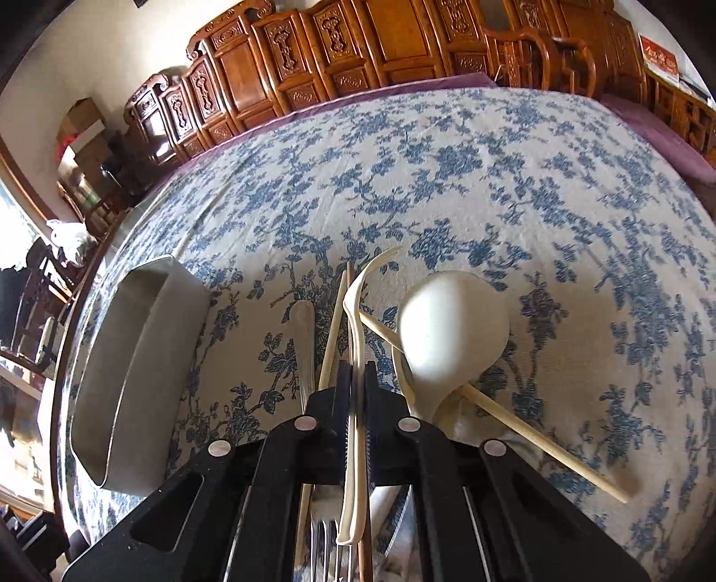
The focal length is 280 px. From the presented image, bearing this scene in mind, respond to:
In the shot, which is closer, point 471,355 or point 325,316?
point 471,355

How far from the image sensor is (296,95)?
91.0 centimetres

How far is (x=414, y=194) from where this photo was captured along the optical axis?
22.1 cm

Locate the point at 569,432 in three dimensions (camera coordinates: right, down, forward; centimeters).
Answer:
(10.6, 6.5, 9.5)

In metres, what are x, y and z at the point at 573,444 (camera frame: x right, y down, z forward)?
(0.107, 0.071, 0.091)

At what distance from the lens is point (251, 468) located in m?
0.07

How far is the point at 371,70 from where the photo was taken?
78.7cm

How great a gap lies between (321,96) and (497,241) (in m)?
1.12

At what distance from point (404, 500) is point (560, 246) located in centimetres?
18.5

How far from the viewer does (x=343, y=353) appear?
161 mm

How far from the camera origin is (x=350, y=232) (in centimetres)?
21.7

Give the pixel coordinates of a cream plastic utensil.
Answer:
(356,358)

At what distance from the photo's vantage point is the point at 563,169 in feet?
0.61

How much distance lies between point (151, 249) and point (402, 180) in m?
0.41

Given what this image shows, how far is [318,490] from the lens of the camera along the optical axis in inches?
4.70

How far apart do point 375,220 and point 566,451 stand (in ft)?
0.68

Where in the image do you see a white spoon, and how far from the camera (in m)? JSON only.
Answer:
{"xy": [452, 327], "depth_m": 0.109}

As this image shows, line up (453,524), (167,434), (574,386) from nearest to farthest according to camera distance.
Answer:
(453,524), (574,386), (167,434)

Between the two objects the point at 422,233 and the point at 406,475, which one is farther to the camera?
the point at 422,233
